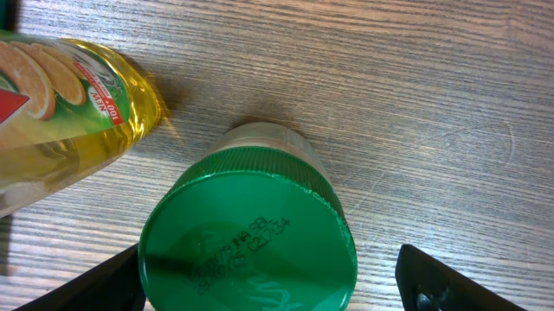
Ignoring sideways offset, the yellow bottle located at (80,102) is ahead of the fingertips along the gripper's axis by 1.0 inches.
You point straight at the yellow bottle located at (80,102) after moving 2.7 inches to the left and 1.9 inches up.
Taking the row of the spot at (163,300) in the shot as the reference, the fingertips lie above it.
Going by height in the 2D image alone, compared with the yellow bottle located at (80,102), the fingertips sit lower.
